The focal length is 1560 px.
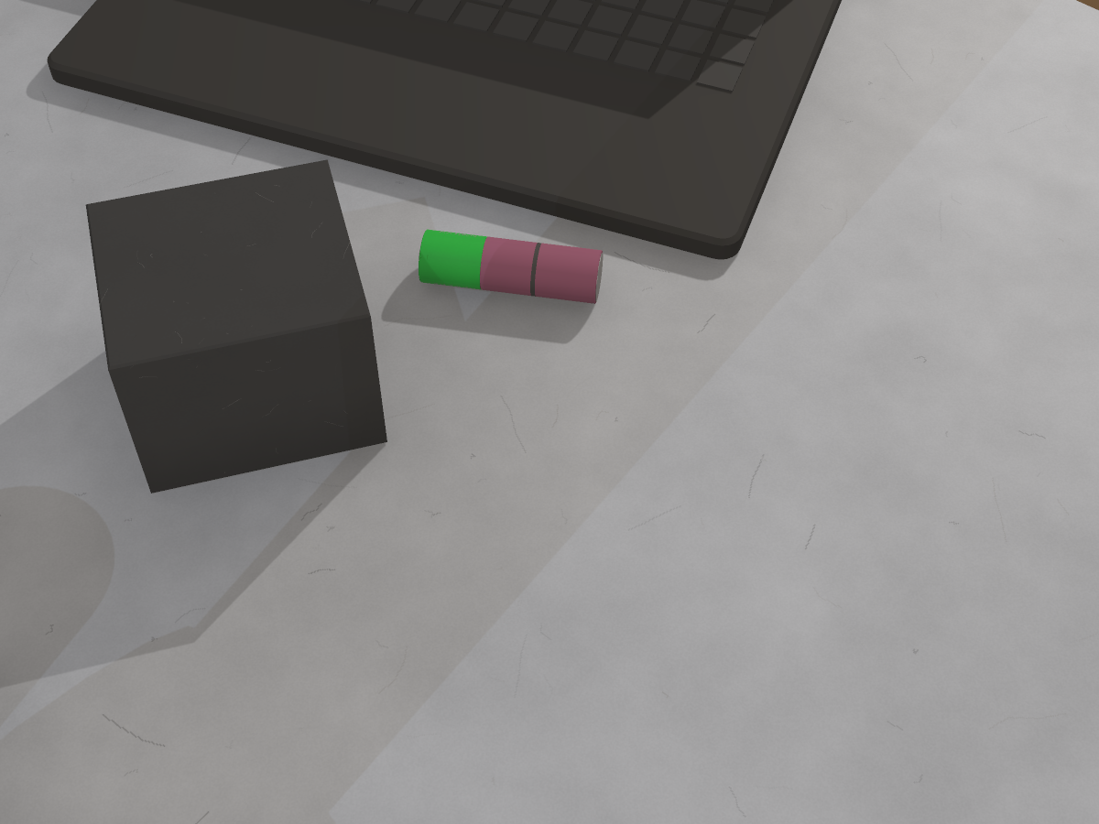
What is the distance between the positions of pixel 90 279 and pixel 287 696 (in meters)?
0.208

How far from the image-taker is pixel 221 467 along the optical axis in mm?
556

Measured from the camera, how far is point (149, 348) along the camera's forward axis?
1.661ft

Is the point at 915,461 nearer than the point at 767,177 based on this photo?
Yes

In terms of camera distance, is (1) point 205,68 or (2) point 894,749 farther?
(1) point 205,68

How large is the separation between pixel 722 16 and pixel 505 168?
0.453 feet

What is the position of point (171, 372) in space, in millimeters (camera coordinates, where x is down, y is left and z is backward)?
(-13, 124, -510)

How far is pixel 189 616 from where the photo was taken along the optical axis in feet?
1.728

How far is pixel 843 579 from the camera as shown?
1.761 feet

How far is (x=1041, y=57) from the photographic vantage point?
706 mm

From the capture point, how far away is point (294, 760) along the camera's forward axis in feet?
1.624

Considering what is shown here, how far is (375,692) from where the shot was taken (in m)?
0.510

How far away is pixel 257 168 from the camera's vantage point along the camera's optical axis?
2.165 feet

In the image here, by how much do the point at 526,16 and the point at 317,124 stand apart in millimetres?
112

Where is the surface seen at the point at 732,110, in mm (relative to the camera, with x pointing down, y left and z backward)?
(-129, -78, -665)

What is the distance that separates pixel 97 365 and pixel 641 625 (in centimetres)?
23.2

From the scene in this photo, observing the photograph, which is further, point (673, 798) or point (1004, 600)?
point (1004, 600)

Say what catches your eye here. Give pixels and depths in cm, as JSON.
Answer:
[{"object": "battery", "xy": [510, 265], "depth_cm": 60.1}]
